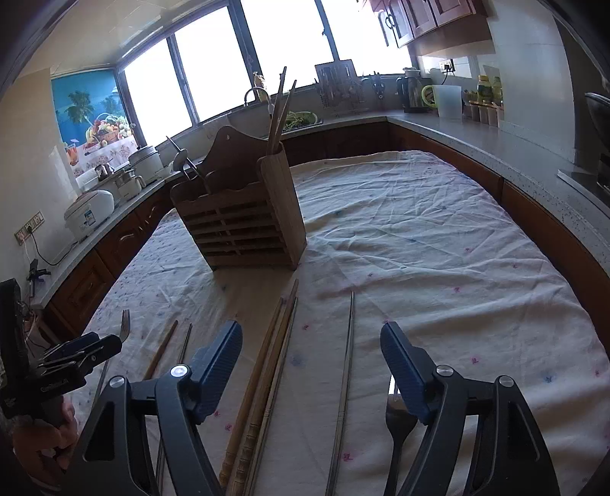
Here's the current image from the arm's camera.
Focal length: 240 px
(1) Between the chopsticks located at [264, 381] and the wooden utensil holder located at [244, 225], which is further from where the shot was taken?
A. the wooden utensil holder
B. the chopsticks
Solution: A.
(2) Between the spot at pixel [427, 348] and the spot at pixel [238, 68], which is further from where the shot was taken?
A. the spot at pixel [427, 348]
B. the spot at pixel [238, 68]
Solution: B.
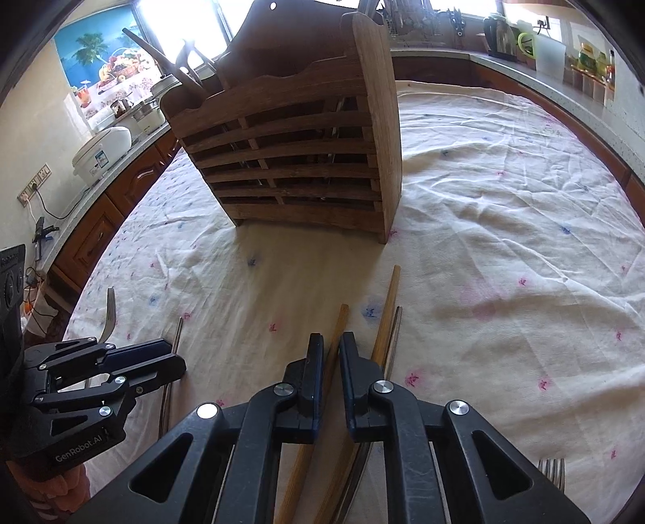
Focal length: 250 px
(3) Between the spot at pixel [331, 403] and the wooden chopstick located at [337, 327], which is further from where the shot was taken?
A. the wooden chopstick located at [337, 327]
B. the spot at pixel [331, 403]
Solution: A.
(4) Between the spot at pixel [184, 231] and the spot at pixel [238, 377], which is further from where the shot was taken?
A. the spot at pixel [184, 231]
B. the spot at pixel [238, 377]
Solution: A.
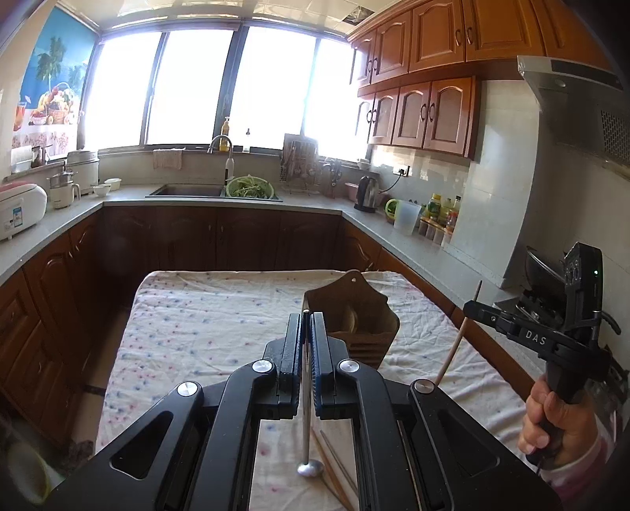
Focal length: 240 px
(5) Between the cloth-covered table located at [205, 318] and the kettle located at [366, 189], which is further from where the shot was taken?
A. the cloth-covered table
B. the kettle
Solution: B.
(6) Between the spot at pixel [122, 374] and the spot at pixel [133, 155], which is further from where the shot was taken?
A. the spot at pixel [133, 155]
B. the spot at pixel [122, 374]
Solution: A.
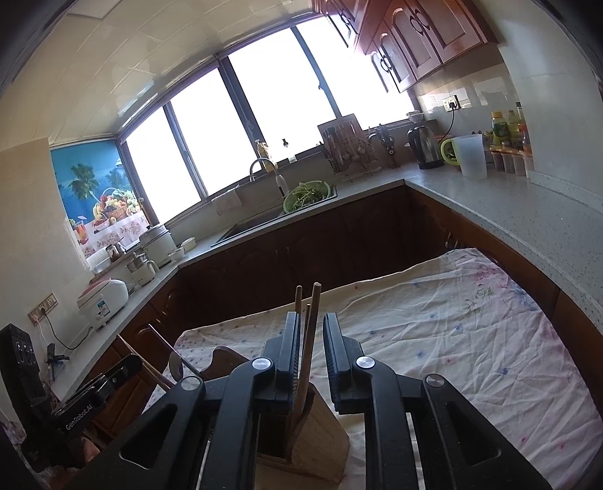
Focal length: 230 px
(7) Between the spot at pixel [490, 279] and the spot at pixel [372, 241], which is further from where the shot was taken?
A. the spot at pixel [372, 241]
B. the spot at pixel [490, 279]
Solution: A.
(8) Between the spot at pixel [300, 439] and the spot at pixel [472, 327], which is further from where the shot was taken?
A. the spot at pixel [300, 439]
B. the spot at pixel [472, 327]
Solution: B.
